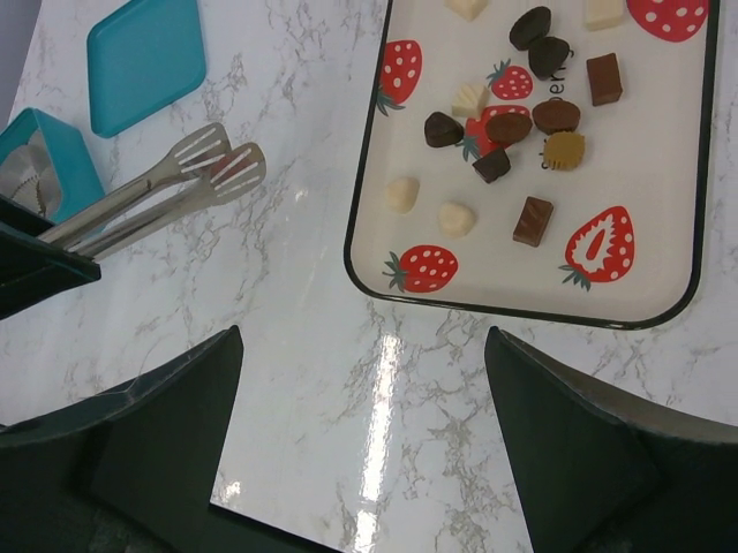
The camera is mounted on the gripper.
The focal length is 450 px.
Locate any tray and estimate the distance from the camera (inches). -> x=646, y=150, 13.2 inches
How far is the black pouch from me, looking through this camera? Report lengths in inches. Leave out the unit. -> Not in this picture.
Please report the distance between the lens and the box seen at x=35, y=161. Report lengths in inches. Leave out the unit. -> 23.2
